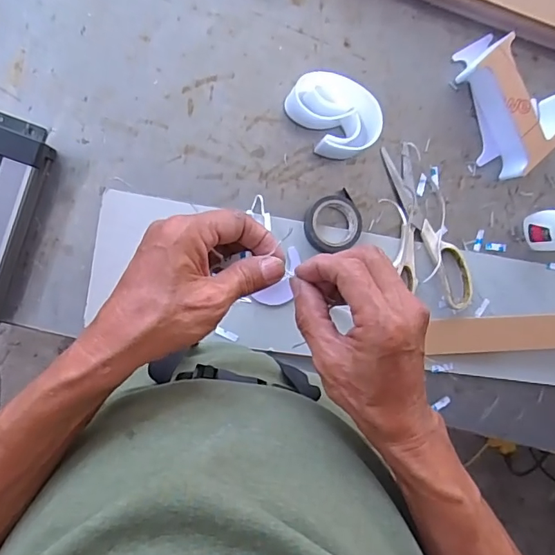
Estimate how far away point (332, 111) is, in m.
0.452
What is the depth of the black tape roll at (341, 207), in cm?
49.7
